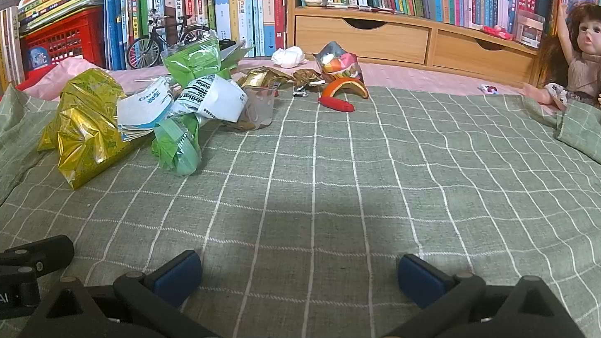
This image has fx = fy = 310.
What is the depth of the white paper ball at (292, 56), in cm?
45.1
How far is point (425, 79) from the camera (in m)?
0.418
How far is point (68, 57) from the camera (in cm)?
43.8
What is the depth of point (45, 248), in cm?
11.7
